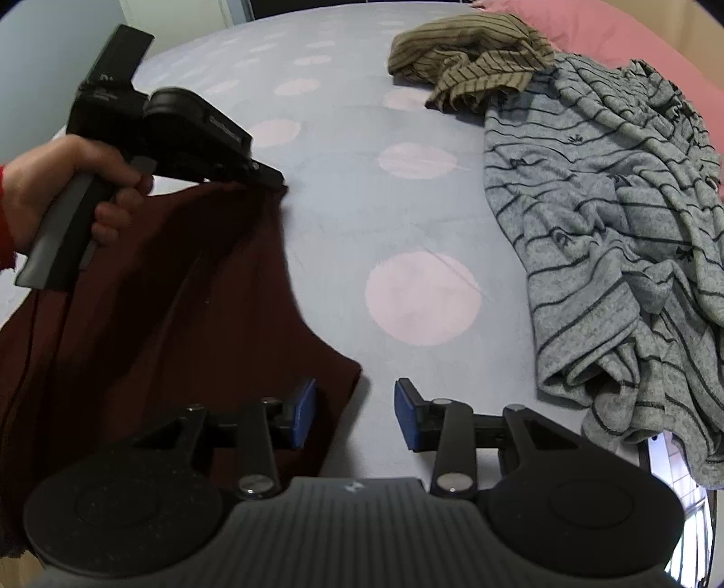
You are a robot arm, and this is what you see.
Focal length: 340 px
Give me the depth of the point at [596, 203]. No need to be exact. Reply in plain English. The estimated depth of the point at [596, 203] from the camera is 188 millimeters.
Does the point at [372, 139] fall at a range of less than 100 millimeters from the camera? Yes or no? No
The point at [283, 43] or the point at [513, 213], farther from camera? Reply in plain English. In this photo, of the point at [283, 43] and the point at [513, 213], the more distant one is the point at [283, 43].
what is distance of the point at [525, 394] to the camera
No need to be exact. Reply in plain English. The point at [525, 394] is at a depth of 170 millimeters.
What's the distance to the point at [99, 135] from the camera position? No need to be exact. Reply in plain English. From the viewpoint of this photo, the point at [99, 135] is 150 millimeters away.
